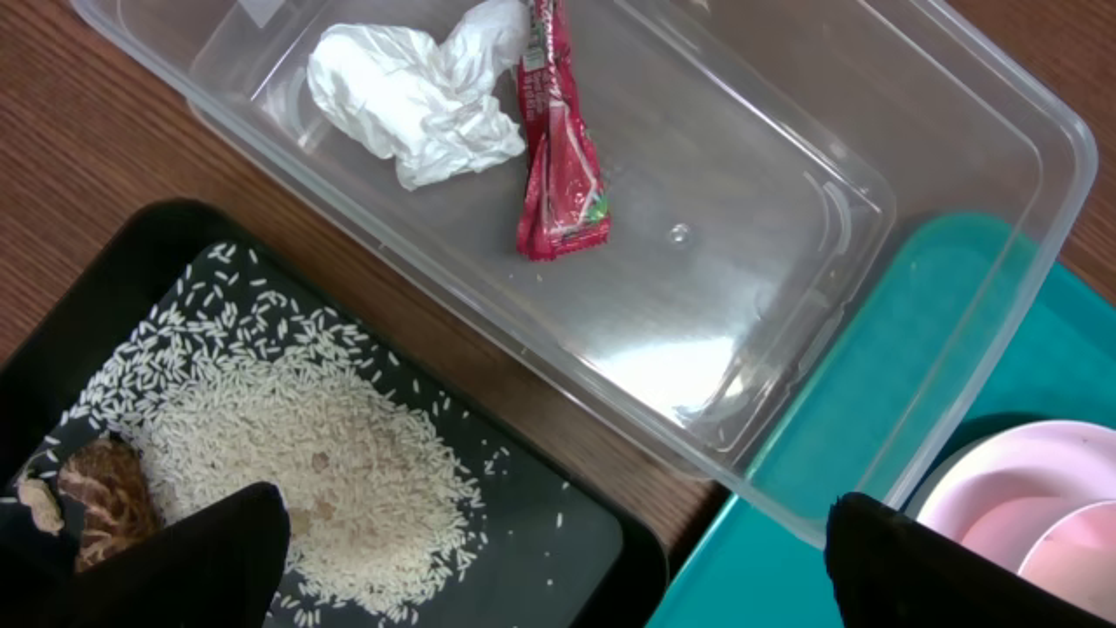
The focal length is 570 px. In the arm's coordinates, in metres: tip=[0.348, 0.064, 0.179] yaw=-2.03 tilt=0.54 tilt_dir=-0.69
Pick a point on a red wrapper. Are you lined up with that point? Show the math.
Red wrapper: pixel (567, 220)
Spot straight below the gripper: (505, 410)
Error right in the picture ≈ 0.025 m
Error up in the picture ≈ 0.088 m
Picture right, in the arm's axes = (cos(yaw), sin(yaw)) = (cos(-2.03), sin(-2.03)) = (-0.443, -0.896)
Picture up, in the arm's axes = (-sin(yaw), cos(yaw)) = (0.896, -0.443)
Move = error right × picture right + error up × picture up = 0.025 × (-0.443, -0.896) + 0.088 × (0.896, -0.443) = (0.068, -0.061) m
New position = tip + move = (0.348, 0.064) + (0.068, -0.061) = (0.416, 0.003) m
Distance to move = √(0.068² + (-0.061)²) = 0.091 m
Lined up (within 0.02 m)? 0.091 ≥ 0.02, so no
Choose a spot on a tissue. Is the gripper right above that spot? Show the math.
Tissue: pixel (401, 88)
Spot straight below the gripper: (505, 410)
Error right in the picture ≈ -0.045 m
Error up in the picture ≈ 0.130 m
Picture right, in the arm's axes = (cos(yaw), sin(yaw)) = (cos(-2.03), sin(-2.03)) = (-0.443, -0.896)
Picture up, in the arm's axes = (-sin(yaw), cos(yaw)) = (0.896, -0.443)
Move = error right × picture right + error up × picture up = -0.045 × (-0.443, -0.896) + 0.130 × (0.896, -0.443) = (0.136, -0.017) m
New position = tip + move = (0.348, 0.064) + (0.136, -0.017) = (0.484, 0.047) m
Distance to move = √(0.136² + (-0.017)²) = 0.137 m
Lined up (within 0.02 m)? 0.137 ≥ 0.02, so no
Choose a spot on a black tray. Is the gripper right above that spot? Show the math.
Black tray: pixel (168, 236)
Spot straight below the gripper: (505, 410)
Error right in the picture ≈ -0.145 m
Error up in the picture ≈ 0.075 m
Picture right, in the arm's axes = (cos(yaw), sin(yaw)) = (cos(-2.03), sin(-2.03)) = (-0.443, -0.896)
Picture up, in the arm's axes = (-sin(yaw), cos(yaw)) = (0.896, -0.443)
Move = error right × picture right + error up × picture up = -0.145 × (-0.443, -0.896) + 0.075 × (0.896, -0.443) = (0.131, 0.097) m
New position = tip + move = (0.348, 0.064) + (0.131, 0.097) = (0.479, 0.161) m
Distance to move = √(0.131² + 0.097²) = 0.163 m
Lined up (within 0.02 m)? 0.163 ≥ 0.02, so no
